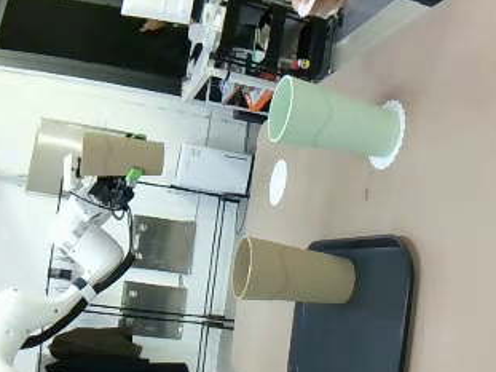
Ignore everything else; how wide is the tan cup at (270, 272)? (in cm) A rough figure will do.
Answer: 7 centimetres.
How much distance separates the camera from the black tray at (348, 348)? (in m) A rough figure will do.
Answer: 0.79 metres.
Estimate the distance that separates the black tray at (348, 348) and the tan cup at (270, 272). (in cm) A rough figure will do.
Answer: 16 centimetres.
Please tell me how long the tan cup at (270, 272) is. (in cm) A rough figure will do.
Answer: 17 centimetres.
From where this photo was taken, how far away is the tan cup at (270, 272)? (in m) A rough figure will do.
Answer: 0.74 metres.
